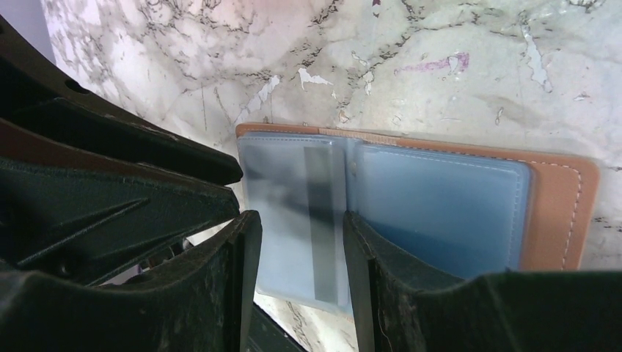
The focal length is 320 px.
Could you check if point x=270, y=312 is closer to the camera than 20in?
yes
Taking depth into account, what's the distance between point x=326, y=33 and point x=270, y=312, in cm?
19.1cm
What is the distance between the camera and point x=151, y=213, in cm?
12.7cm
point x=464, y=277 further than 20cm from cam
no
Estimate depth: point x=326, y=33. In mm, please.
134mm
